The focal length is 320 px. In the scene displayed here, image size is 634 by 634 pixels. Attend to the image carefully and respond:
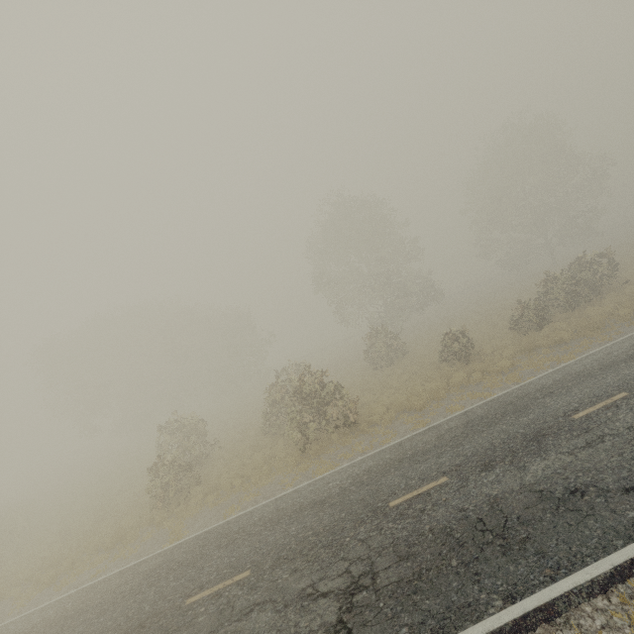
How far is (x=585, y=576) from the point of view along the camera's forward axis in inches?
204

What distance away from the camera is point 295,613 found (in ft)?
21.7

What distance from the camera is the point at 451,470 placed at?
29.7 ft

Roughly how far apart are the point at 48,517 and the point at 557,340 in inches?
1326

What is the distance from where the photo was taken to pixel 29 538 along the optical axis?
19672 millimetres

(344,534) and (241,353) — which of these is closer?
(344,534)

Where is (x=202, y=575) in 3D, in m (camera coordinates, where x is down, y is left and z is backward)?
(7.38, 3.27, -9.06)

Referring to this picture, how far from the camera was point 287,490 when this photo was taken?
1216 cm

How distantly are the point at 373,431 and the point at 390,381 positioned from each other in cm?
580

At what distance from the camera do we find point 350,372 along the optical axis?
28.2 m

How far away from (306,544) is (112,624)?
224 inches

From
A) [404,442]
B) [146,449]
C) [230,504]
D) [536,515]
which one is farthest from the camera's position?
[146,449]

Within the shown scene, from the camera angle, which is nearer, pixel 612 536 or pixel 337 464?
pixel 612 536

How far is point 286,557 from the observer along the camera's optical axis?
27.3ft

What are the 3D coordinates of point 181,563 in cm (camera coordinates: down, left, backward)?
(787, 432, -1013)

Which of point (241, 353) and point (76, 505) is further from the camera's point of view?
point (241, 353)

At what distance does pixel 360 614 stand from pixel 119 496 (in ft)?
65.3

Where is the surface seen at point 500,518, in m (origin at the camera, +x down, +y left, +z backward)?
(4.34, -3.96, -6.83)

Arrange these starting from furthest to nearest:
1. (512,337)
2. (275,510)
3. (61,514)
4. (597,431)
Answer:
(61,514), (512,337), (275,510), (597,431)
